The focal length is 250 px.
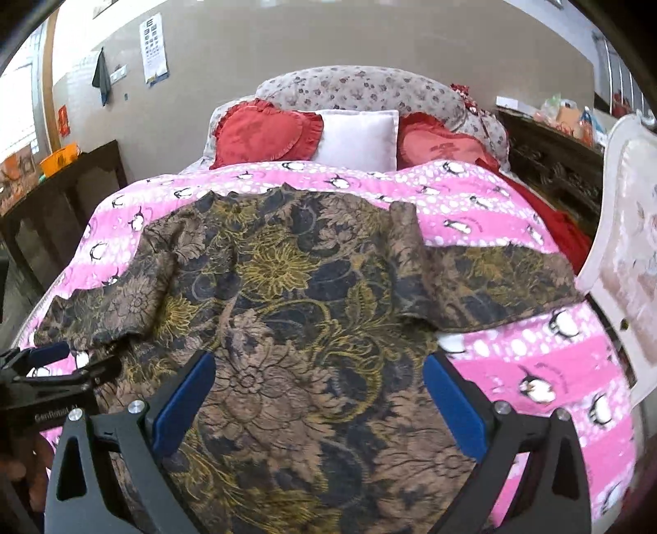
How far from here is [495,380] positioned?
0.19 metres

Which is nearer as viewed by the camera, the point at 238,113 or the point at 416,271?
the point at 416,271

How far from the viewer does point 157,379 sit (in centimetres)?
19.6

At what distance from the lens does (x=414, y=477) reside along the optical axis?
5.22 inches

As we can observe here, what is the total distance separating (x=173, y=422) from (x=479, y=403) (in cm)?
10.5

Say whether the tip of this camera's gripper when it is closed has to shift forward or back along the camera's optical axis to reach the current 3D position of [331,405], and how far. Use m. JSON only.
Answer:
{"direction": "forward", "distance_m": 0.062}

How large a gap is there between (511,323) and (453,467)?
18.3 cm

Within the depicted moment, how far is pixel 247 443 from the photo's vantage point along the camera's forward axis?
161 mm

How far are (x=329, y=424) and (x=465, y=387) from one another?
13.7 centimetres

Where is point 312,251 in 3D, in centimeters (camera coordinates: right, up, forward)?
(-0.7, 3.3, 30.6)

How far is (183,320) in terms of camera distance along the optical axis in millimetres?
255

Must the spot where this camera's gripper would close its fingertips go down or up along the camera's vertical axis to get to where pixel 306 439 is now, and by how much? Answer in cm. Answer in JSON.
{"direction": "down", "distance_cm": 9.2}

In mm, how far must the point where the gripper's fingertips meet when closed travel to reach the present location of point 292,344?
111

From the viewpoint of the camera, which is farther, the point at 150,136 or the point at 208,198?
the point at 150,136

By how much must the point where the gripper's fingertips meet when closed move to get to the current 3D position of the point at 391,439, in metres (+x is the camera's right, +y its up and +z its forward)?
(0.056, -0.090, 0.032)

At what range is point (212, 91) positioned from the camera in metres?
0.96

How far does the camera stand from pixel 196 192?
15.55 inches

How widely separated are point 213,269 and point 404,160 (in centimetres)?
76.4

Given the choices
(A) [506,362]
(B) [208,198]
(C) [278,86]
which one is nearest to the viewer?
(A) [506,362]

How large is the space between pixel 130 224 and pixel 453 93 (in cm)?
116.6

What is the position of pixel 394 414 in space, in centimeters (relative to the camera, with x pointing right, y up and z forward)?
(6.3, -11.2, 17.8)

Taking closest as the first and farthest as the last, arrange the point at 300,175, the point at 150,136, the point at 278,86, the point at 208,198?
the point at 208,198 < the point at 300,175 < the point at 278,86 < the point at 150,136

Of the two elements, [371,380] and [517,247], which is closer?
[371,380]

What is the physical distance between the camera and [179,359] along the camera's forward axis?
8.66 inches

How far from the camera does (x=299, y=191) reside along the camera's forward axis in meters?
0.38

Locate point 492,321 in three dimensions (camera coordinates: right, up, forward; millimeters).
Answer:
(199, -49, 233)

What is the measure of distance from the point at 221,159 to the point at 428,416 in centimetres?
95.4
